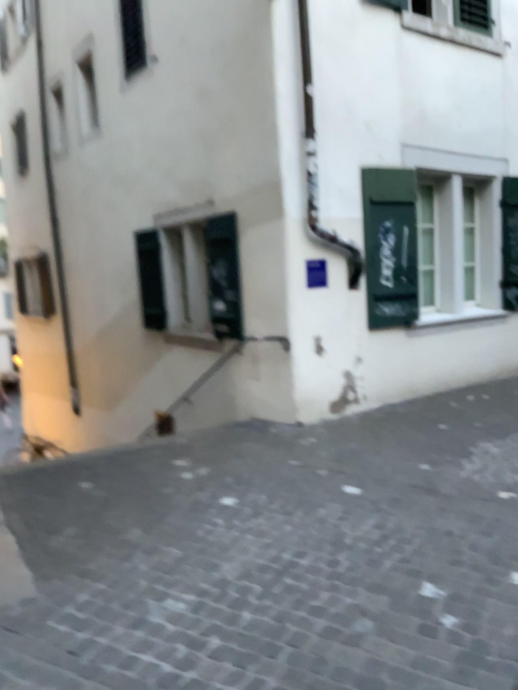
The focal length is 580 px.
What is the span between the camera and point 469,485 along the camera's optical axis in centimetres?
391

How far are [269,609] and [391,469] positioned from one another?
2000mm

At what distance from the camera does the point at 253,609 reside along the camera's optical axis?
97.9 inches

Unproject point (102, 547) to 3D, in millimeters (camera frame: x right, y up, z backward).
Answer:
(-852, -1152, -3176)

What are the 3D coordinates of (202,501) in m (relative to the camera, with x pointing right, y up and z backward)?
(-0.36, -1.07, -3.77)

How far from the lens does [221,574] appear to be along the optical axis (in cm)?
280

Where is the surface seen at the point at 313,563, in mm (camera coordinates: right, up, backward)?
(273, -1122, -2873)

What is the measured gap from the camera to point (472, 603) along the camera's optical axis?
2512 millimetres

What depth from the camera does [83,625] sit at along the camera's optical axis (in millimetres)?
2422

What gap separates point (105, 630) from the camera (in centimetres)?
237

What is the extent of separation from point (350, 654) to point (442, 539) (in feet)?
3.79

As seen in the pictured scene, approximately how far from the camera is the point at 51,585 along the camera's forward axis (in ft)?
9.16

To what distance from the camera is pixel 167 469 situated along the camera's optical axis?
453cm

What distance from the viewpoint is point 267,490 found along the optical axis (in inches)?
153
